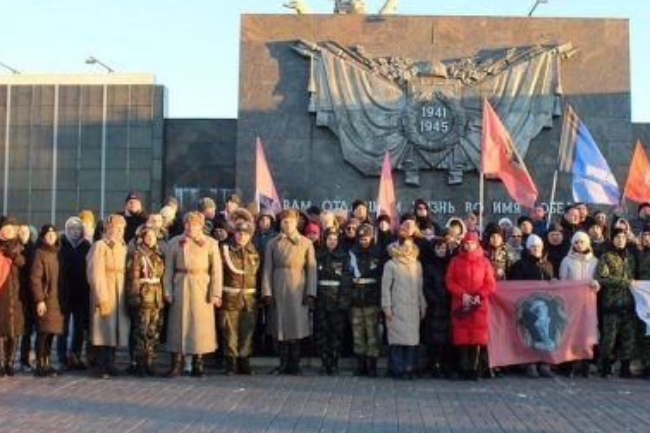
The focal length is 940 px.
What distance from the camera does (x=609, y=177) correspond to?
635 inches

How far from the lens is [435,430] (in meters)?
7.96

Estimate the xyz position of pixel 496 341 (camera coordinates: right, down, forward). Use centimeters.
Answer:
(213, 155, 1162)

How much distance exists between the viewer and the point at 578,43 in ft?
72.7

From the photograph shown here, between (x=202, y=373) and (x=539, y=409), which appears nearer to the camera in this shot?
(x=539, y=409)

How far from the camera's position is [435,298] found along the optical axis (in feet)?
37.8

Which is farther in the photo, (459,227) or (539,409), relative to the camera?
(459,227)

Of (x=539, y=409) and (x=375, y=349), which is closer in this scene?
(x=539, y=409)

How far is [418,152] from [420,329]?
1082 cm

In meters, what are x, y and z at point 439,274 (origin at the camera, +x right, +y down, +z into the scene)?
(1.43, 0.72, 11.65)

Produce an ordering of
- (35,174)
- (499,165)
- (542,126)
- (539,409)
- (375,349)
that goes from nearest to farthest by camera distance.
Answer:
(539,409)
(375,349)
(499,165)
(542,126)
(35,174)

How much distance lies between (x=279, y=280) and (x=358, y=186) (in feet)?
35.5

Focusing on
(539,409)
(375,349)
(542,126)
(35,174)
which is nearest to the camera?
(539,409)

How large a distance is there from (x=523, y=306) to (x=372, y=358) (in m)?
2.01

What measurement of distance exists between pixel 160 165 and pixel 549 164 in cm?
1295

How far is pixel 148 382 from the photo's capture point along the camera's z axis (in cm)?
1096

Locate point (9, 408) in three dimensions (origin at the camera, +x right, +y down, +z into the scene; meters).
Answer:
(-2.95, 1.80, 9.02)

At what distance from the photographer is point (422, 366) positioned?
12.1m

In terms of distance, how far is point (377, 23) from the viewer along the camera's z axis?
73.6ft

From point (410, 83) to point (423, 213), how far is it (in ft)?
30.6

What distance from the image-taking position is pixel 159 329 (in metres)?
11.6

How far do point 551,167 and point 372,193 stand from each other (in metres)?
4.28

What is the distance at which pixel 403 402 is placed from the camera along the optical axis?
949 cm
